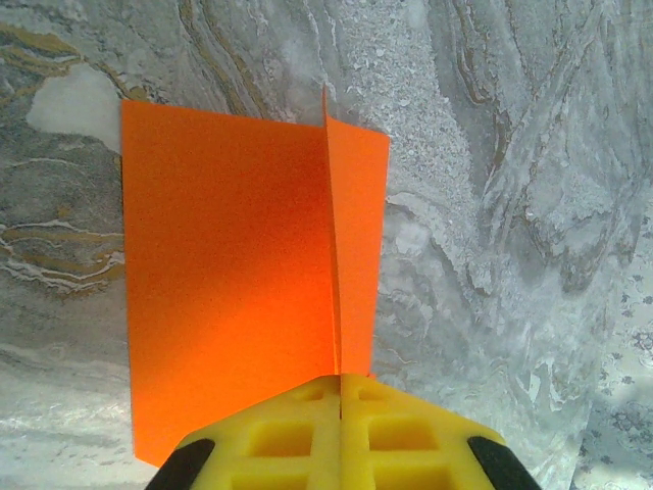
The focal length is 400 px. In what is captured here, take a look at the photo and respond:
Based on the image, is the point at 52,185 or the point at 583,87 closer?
the point at 52,185

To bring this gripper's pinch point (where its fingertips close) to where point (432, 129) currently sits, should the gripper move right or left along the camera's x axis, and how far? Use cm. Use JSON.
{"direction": "right", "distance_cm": 4.4}

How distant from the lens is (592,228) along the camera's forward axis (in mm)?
360

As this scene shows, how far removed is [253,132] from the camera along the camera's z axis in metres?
0.117

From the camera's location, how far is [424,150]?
6.99 inches

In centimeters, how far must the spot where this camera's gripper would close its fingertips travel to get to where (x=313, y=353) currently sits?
5.3

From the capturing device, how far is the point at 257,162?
0.389ft

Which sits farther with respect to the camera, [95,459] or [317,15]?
[317,15]

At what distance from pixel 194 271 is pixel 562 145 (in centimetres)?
27.2

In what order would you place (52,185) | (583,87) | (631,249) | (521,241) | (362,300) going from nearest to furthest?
(52,185) → (362,300) → (521,241) → (583,87) → (631,249)

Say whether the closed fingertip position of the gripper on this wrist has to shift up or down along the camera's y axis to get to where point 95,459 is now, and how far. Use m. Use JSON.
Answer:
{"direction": "down", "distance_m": 0.023}

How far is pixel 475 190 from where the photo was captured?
0.212 meters

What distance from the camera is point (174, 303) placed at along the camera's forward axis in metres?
0.112

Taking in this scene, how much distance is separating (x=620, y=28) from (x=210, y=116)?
360 millimetres

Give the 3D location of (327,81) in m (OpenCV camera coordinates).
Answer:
(-0.002, -0.056, 0.135)

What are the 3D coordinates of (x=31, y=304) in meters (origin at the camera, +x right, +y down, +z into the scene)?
(-0.069, 0.014, 0.091)

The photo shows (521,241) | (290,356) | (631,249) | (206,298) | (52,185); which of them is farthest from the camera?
(631,249)

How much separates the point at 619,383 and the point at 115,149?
27.18 inches

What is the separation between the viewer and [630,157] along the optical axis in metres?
0.399

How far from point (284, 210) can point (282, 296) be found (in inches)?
1.11

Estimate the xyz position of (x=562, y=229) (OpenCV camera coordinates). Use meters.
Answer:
(0.180, -0.013, 0.309)

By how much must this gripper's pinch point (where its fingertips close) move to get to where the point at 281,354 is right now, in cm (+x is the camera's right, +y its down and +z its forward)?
(-1.9, 0.2, 4.4)

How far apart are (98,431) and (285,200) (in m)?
0.082

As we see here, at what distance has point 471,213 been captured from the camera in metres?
0.214

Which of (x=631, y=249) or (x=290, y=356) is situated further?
(x=631, y=249)

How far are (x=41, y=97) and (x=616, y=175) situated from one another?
450 mm

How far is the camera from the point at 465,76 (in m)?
0.187
